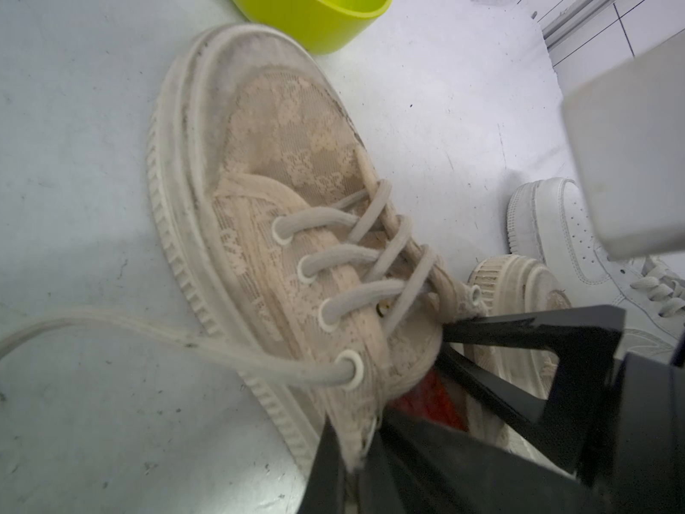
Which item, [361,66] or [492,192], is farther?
[492,192]

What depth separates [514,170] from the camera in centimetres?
33.2

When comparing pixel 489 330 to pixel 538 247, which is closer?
pixel 489 330

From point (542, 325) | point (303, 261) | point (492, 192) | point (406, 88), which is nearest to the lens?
point (303, 261)

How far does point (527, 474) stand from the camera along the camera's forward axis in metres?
0.07

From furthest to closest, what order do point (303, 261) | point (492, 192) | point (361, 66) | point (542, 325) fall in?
point (492, 192)
point (361, 66)
point (542, 325)
point (303, 261)

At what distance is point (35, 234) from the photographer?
3.94 inches

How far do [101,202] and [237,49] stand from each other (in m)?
0.08

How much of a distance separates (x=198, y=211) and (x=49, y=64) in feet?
0.28

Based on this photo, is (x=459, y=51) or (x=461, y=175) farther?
(x=459, y=51)

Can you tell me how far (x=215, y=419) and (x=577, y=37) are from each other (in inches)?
31.74

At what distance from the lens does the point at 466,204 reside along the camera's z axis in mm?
257

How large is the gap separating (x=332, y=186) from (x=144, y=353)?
97 mm

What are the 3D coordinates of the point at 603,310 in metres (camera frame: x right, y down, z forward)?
(0.098, 0.019, 0.108)

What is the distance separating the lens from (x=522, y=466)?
0.07 meters

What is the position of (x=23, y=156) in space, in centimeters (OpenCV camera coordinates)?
(-11.4, -3.3, 10.3)

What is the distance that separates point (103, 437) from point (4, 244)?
0.07 m

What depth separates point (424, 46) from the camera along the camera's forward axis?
284mm

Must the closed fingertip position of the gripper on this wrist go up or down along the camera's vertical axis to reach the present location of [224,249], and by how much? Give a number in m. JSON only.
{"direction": "up", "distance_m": 0.053}

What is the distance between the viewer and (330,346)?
81 mm

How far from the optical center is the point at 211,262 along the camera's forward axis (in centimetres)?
9.9

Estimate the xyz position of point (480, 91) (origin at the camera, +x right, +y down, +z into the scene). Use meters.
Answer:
(0.160, -0.179, 0.333)

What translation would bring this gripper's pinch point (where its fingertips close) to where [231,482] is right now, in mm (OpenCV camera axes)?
(-45, 34, 20)

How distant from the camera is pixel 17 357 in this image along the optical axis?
0.09 metres

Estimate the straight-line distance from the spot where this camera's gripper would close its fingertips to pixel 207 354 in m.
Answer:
0.06

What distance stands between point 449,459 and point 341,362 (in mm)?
35

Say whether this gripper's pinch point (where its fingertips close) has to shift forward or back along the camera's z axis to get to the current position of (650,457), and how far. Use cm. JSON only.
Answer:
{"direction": "back", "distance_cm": 2.9}
